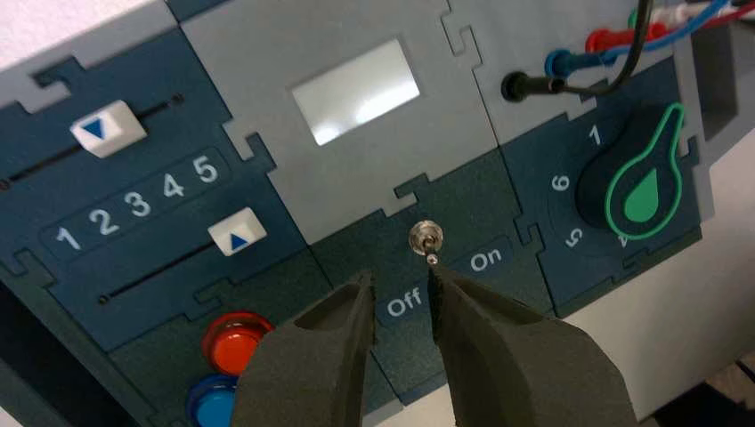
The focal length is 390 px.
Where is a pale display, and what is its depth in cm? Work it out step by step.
Location: (354, 88)
Endpoints: (304, 118), (409, 66)
Apparent size = √((409 − 304)² + (118 − 66)²) = 117 px
True size ≈ 4.9 cm
Depth = focal length × true size ÷ apparent size = 390 × 4.9 ÷ 117 = 16.3 cm
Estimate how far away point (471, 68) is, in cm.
16.6
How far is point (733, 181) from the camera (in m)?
0.321
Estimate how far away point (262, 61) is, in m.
0.150
